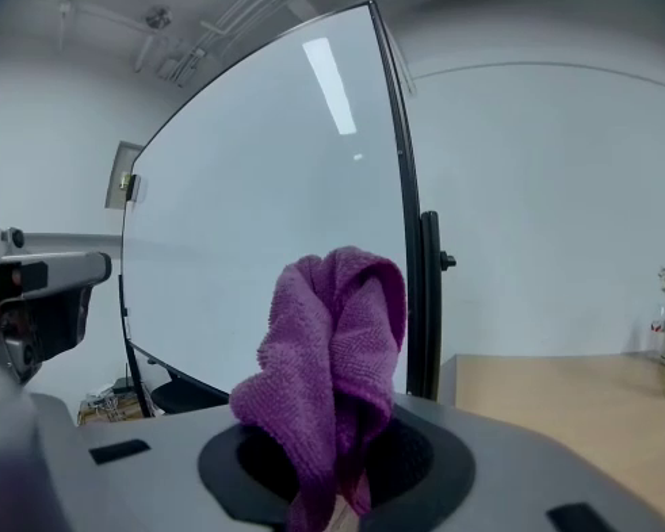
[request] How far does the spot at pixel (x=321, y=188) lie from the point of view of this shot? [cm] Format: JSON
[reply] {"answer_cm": 30.5}
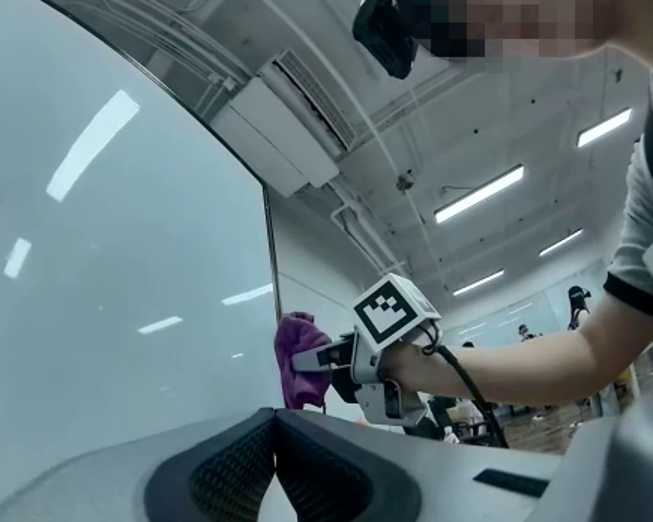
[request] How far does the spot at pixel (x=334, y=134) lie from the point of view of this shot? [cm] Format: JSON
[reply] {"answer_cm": 170.3}
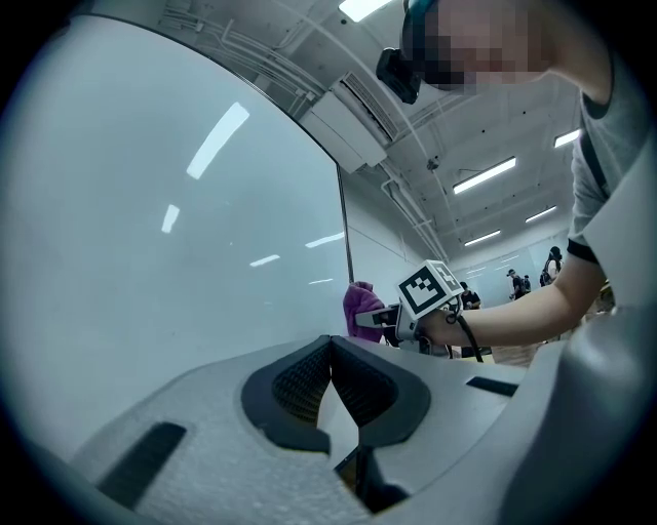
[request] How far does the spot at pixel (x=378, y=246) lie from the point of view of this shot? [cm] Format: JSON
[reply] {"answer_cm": 213.6}
